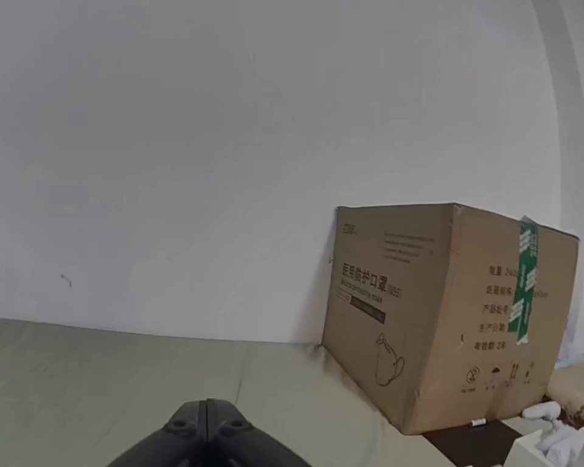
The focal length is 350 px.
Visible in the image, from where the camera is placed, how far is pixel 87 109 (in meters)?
0.984

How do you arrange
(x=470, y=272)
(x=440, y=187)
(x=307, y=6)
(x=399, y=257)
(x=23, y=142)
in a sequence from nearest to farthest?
(x=470, y=272)
(x=399, y=257)
(x=23, y=142)
(x=307, y=6)
(x=440, y=187)

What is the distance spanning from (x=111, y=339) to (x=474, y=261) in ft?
3.350

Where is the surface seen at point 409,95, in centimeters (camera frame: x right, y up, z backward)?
(48.8, 54.1, -128.9)

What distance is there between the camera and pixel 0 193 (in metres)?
0.899

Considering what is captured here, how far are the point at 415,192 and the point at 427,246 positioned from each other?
645 mm

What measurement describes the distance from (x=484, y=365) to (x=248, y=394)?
1.855ft

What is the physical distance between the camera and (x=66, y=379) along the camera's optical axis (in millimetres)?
628

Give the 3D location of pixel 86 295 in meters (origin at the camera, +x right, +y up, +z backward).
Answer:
(-0.688, -0.207, -1.005)

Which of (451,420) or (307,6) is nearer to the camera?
(451,420)

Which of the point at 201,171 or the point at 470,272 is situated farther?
the point at 201,171

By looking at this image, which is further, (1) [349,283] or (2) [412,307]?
(1) [349,283]

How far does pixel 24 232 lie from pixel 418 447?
1.317m

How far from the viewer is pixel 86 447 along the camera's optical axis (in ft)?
1.403

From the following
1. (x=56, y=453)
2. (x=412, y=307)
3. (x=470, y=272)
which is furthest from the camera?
(x=412, y=307)

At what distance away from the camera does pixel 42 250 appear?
0.956m

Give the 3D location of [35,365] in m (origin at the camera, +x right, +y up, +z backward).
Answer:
(-0.625, -0.329, -0.647)

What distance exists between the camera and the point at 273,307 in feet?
3.901

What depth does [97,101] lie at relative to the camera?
3.256 ft

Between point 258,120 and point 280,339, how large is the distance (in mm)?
768

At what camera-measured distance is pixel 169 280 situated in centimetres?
108.6

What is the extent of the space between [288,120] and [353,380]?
0.859 meters

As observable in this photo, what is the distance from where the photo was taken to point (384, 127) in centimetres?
126.7
